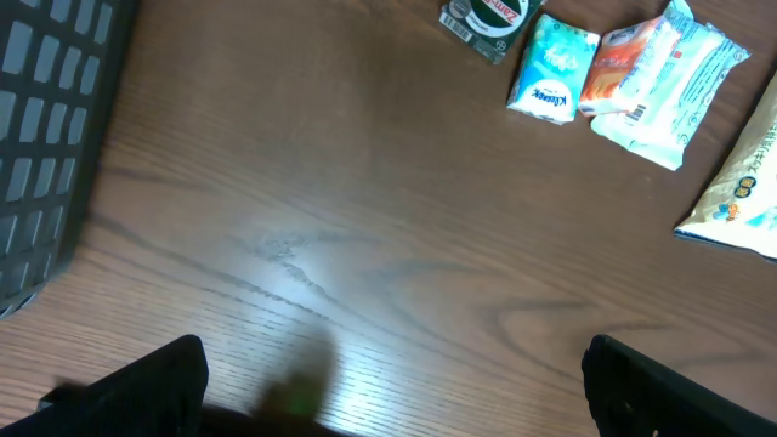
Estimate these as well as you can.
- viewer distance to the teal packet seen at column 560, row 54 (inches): 12
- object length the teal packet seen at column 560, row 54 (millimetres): 75
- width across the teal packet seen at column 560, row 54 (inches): 2
